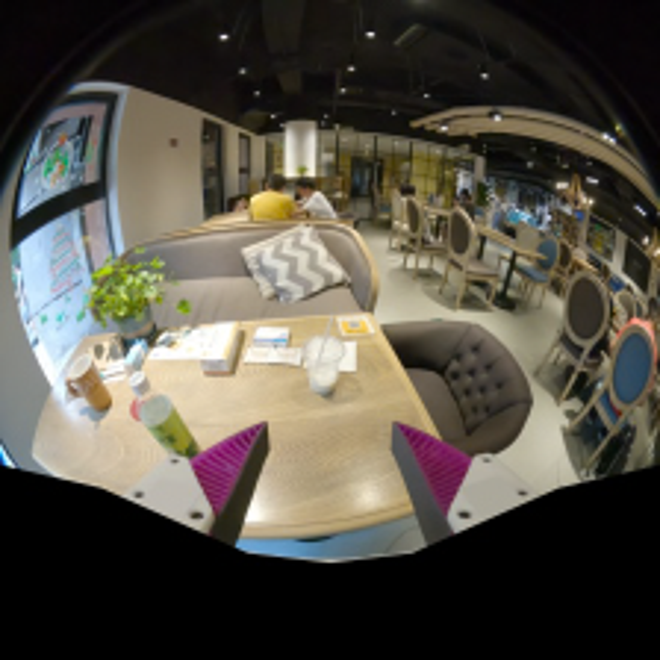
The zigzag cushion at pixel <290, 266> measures 45.6 cm across.
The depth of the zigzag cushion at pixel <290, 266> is 135.2 cm.
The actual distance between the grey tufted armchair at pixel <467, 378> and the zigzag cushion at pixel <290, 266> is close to 102.4 cm.
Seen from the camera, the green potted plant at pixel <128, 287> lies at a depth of 55.3 cm.
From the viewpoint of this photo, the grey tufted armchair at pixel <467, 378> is 85.0 cm away.
